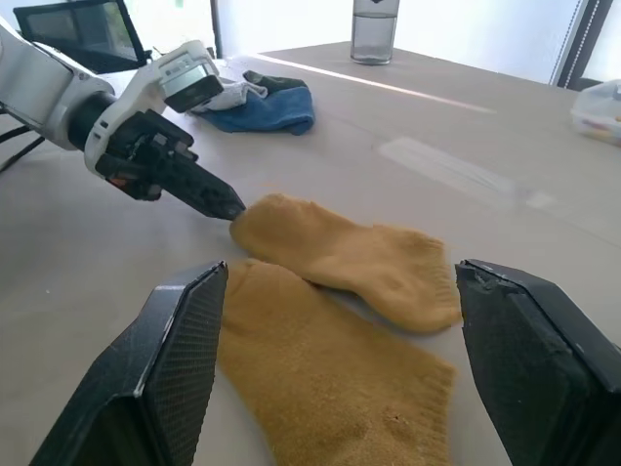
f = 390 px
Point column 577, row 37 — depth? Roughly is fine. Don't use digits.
seven hundred two millimetres
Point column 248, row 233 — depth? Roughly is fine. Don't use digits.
two hundred sixty-seven millimetres
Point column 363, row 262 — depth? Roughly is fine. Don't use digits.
two hundred forty-nine millimetres
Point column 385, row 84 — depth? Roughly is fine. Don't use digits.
six hundred twenty-three millimetres
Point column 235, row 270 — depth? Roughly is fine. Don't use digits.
two hundred twenty-three millimetres
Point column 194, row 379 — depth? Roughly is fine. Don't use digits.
seventy-three millimetres
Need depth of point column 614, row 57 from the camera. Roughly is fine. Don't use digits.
six hundred eighty-eight millimetres
